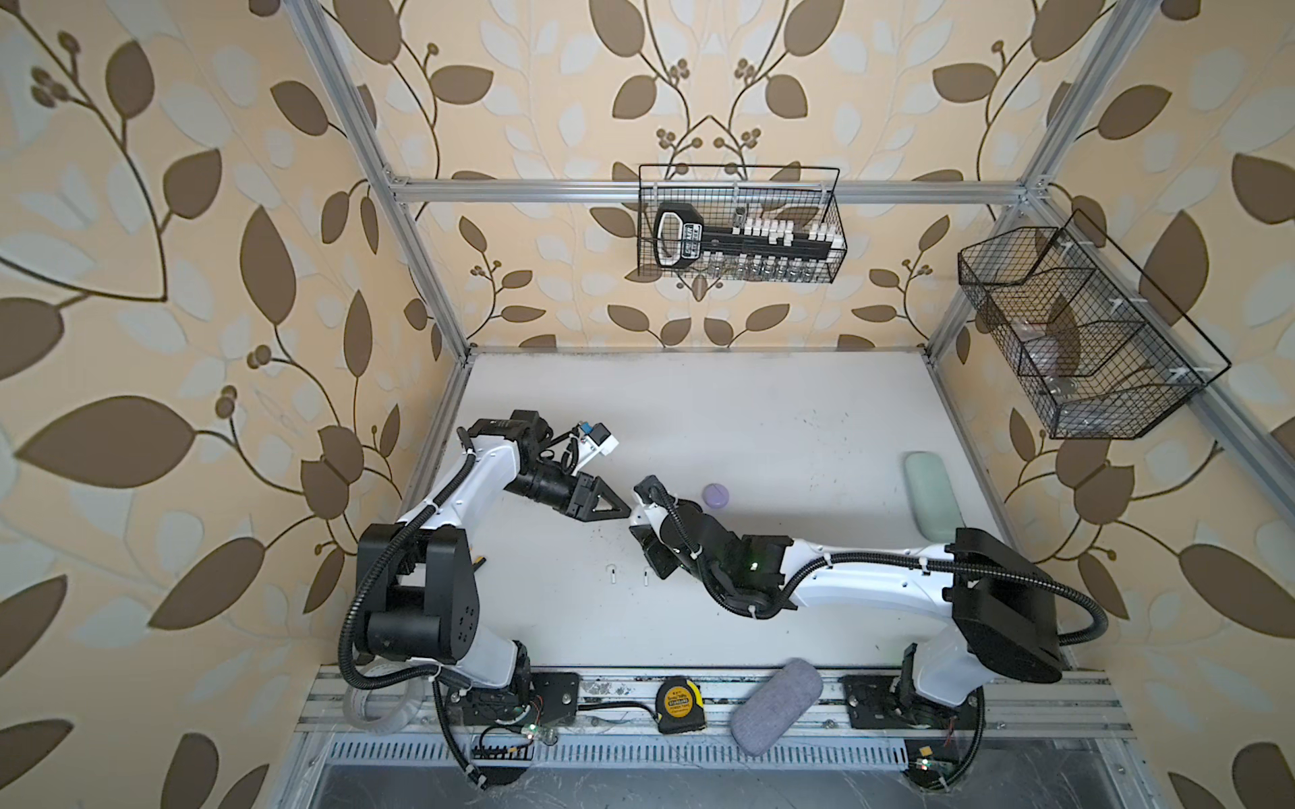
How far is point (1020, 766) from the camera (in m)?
0.700
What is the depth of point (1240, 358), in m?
0.592
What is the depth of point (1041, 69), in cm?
78.8
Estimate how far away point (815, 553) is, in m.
0.557
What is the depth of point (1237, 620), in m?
0.599
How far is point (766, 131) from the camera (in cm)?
86.6
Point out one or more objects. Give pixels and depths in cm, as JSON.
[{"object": "grey fabric glasses case", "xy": [787, 696], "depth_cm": 72.4}, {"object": "yellow black tape measure", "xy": [679, 700], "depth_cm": 72.7}, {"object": "black socket holder rail", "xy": [681, 236], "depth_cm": 84.5}]
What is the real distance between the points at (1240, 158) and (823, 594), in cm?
72.7
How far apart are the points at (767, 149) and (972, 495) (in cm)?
76.7
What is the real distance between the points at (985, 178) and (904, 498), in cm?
62.2
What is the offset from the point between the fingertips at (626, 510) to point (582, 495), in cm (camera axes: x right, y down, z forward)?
-5.8, -3.6, -6.9
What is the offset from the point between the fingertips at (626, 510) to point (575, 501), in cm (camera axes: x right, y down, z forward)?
-6.7, -2.9, -7.5
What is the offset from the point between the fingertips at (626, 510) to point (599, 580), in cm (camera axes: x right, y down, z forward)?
-5.7, 14.5, 9.9
